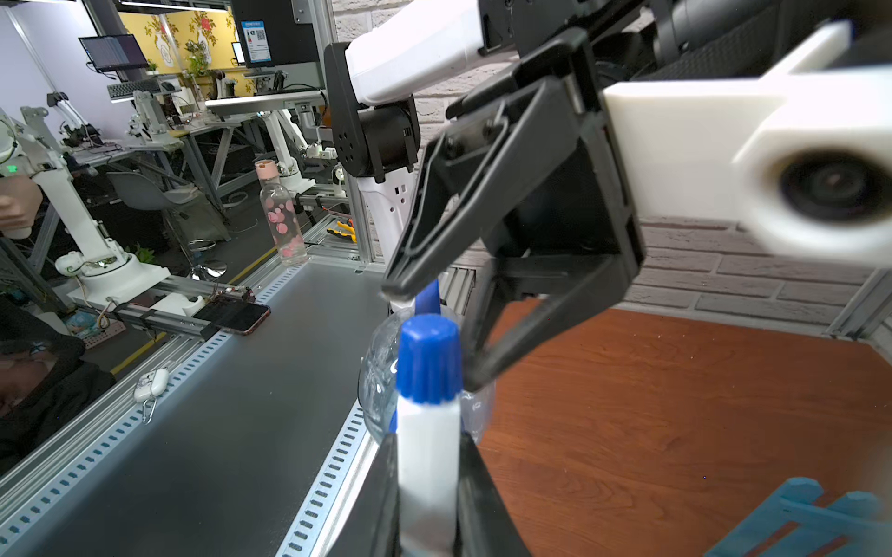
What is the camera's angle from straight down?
54°

